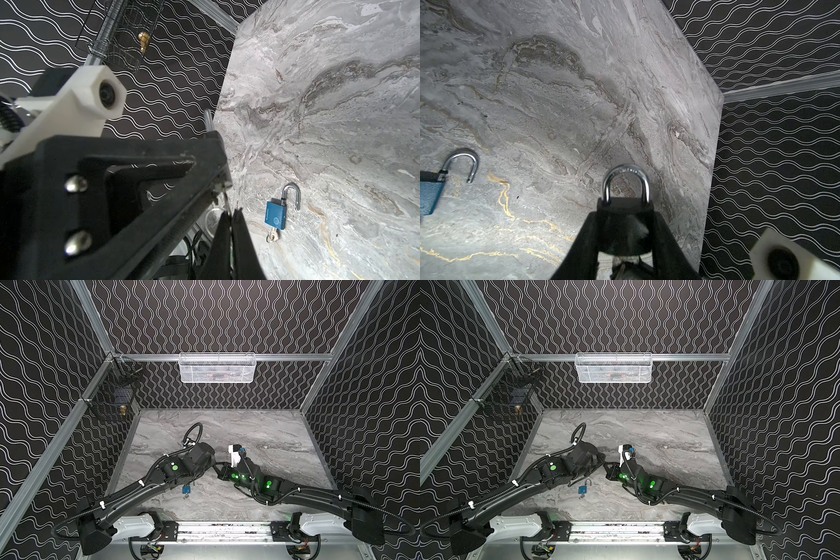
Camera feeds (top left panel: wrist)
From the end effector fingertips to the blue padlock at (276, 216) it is 0.234 metres.
